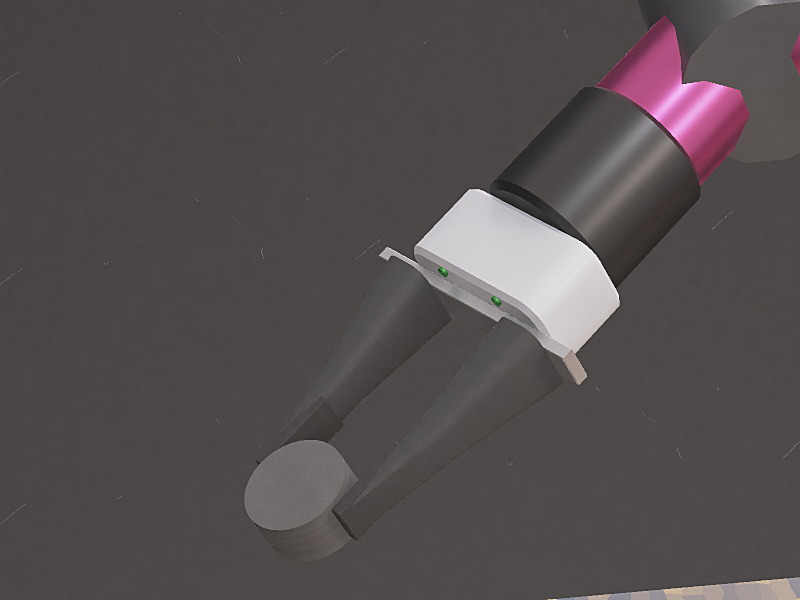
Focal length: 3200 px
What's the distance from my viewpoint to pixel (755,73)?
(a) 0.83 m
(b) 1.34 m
b

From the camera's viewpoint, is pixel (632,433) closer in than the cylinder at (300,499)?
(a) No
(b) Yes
a

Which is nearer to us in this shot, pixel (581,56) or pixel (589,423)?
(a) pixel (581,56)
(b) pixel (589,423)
b

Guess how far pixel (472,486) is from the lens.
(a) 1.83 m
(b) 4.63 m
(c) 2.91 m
c

